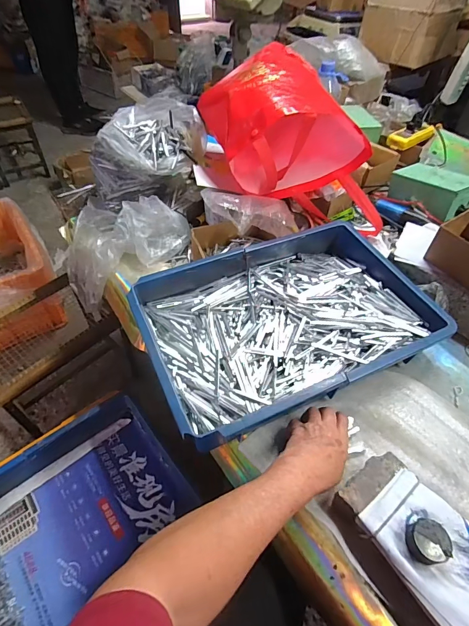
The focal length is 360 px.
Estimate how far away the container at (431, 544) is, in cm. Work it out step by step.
Edge pixels: (427, 517), (427, 565)
Physical span: about 5.0 cm
Apparent span = 565 - 517 = 48 px
Depth = focal length * physical span / apparent span = 360 * 5.0 / 48 = 37.5 cm
